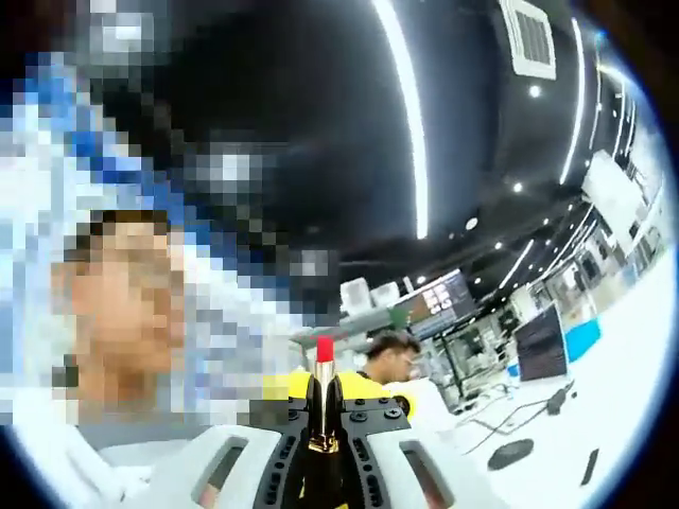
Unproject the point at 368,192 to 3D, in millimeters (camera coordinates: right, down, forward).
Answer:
(450, -834, 2388)

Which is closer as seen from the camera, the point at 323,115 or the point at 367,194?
the point at 323,115

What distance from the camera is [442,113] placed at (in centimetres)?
165.9

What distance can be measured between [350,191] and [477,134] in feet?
5.677

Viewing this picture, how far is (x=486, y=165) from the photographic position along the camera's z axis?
2172 millimetres

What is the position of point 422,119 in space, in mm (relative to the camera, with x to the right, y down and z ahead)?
(932, -1460, 1718)

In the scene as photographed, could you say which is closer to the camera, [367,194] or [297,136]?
[297,136]

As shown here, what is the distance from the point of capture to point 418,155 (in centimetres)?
204.1

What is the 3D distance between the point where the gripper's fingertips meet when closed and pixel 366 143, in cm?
220.8

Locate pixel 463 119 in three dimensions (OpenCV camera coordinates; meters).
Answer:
(1.443, -1.583, 1.687)

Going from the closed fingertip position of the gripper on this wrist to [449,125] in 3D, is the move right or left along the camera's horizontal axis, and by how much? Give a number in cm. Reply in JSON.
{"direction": "right", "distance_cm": 126.6}

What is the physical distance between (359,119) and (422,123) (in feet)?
2.206

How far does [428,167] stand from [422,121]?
57.6 cm

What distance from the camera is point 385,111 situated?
165.2 centimetres

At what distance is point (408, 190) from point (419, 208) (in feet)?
1.166

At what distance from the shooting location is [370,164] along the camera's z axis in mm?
2110

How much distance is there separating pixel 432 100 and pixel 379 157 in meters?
0.858

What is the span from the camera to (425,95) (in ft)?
4.953

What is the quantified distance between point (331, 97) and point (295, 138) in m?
0.503

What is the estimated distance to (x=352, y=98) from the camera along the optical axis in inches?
59.79

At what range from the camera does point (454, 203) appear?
8.632 feet

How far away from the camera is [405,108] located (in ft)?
5.331

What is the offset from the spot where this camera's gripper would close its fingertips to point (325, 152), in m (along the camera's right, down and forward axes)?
(-0.043, -1.146, 1.804)

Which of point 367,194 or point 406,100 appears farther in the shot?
point 367,194
